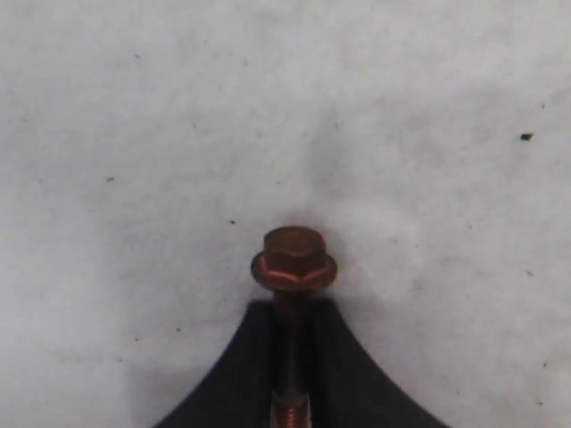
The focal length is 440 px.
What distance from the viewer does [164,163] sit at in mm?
104

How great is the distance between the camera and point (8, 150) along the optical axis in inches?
4.06

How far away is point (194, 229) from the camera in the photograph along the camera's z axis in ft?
0.36

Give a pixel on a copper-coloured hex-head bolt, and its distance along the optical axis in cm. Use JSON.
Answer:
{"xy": [293, 267], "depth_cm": 10.0}

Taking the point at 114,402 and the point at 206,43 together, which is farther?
the point at 114,402

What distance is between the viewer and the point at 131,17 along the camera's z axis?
0.09m

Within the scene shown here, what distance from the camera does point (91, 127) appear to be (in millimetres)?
101

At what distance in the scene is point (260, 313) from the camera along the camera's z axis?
0.337ft

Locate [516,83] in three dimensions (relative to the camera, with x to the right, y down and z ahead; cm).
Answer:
(5.0, -2.5, 9.7)

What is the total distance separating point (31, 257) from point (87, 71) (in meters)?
0.05

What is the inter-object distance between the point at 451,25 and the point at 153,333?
106 mm

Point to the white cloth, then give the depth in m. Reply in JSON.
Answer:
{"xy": [135, 135], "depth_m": 0.102}

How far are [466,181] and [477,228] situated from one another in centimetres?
1.3

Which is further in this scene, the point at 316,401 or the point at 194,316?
the point at 194,316

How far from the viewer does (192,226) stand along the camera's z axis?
0.357 feet

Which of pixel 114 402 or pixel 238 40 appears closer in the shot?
pixel 238 40

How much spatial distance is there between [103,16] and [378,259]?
0.09 m

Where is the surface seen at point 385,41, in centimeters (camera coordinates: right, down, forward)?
(2.1, -3.3, 9.5)

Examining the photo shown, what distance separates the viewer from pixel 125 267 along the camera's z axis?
0.11m
